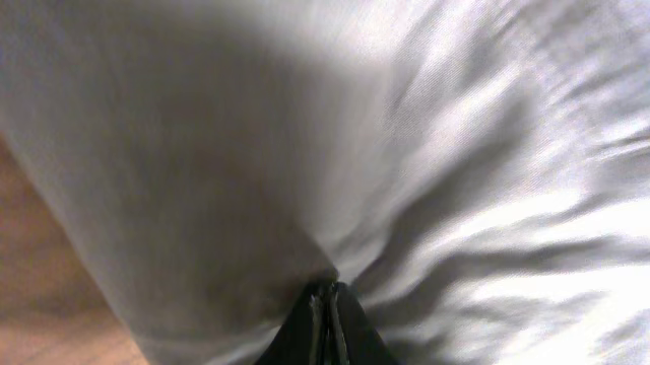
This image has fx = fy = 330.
Operator: What's the depth to the spot at pixel (x=321, y=215)?
Robot: Estimated at 0.110 m.
Operator: Let me know the depth of the spot at pixel (x=340, y=83).
Robot: About 0.106 m from the camera.
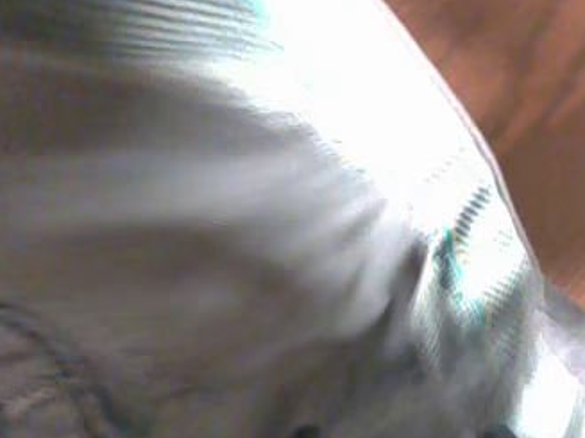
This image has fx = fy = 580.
Operator: What's the depth to the spot at pixel (x=478, y=140)?
Robot: Estimated at 0.234 m.
Operator: Let me know the depth of the spot at pixel (x=31, y=38).
Robot: About 0.244 m from the camera.
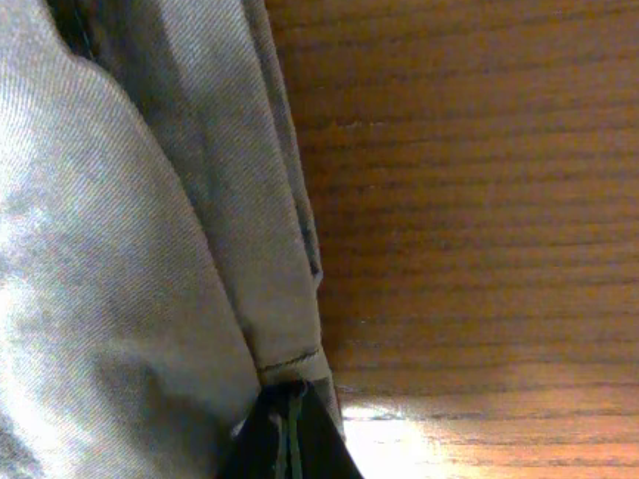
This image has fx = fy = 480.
Operator: What's the depth to the spot at pixel (x=199, y=391)?
Robot: Estimated at 0.094 m.
Operator: Let me know the depth of the spot at pixel (x=245, y=460).
Robot: About 0.063 m from the camera.
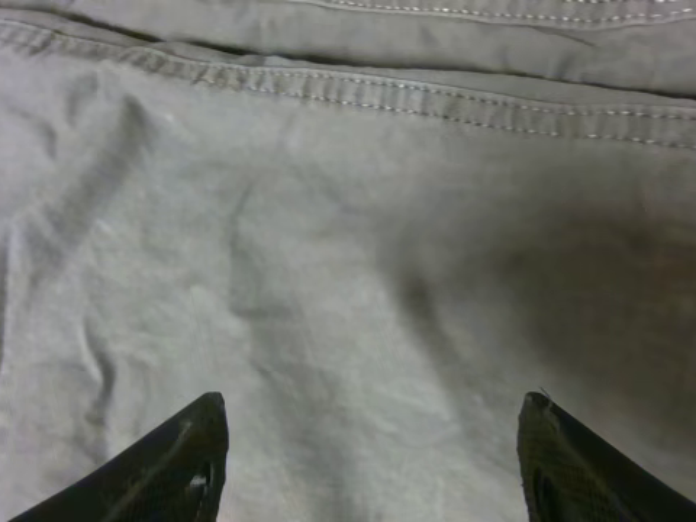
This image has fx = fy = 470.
Operator: What's the depth to the spot at pixel (x=608, y=41)?
Robot: Estimated at 0.133 m.
Operator: Let me know the depth of the spot at pixel (x=338, y=244).
Robot: About 0.155 m from the camera.
